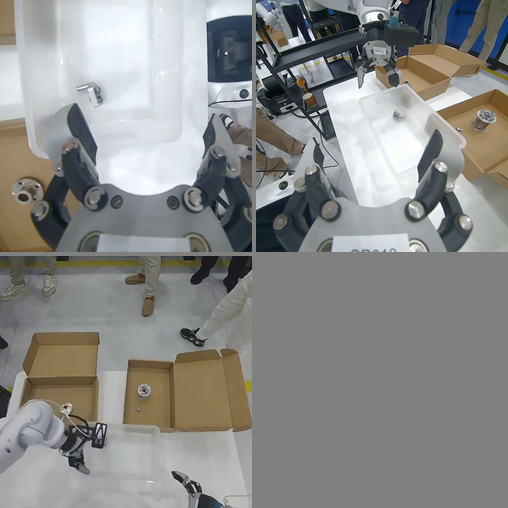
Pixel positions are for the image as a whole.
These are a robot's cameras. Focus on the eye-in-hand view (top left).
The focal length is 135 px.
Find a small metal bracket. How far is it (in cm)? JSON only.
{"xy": [92, 94], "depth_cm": 23.2}
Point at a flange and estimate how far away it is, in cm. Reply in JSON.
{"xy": [24, 191], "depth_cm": 23.7}
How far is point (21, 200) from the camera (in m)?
0.240
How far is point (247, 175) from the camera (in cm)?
76.7
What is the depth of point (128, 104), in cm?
27.8
